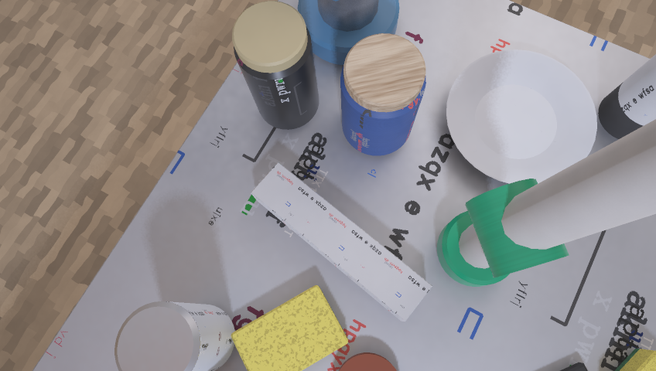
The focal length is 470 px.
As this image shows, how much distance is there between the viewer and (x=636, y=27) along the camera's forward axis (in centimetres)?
127.0

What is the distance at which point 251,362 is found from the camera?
17.17 inches

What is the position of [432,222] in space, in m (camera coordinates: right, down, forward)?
(0.110, 0.039, 0.489)

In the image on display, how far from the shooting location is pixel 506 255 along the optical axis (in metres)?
0.334

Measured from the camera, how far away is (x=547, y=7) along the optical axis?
1.298m

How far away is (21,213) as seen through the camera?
1.203 m

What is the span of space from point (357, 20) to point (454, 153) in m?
0.178

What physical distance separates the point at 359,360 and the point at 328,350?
31 mm

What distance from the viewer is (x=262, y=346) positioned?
0.440 meters

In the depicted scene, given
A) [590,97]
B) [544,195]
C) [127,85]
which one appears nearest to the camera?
[544,195]

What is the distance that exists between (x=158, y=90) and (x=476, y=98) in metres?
1.004

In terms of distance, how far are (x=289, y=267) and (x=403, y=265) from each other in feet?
0.390

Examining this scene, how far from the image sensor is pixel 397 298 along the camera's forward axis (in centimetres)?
43.5

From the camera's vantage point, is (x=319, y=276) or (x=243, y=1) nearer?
(x=319, y=276)

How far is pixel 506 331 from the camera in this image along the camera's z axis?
458mm

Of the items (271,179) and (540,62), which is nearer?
(271,179)

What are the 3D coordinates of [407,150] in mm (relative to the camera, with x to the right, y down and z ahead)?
(87, -39, 512)

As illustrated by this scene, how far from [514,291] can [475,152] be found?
0.147 metres

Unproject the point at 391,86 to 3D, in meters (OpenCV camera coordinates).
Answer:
(0.054, -0.084, 0.396)

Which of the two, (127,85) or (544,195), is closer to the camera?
(544,195)

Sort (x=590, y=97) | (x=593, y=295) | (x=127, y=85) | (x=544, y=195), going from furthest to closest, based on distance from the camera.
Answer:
(x=127, y=85), (x=590, y=97), (x=593, y=295), (x=544, y=195)

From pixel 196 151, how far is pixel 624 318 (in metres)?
0.473

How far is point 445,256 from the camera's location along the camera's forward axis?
1.470 feet
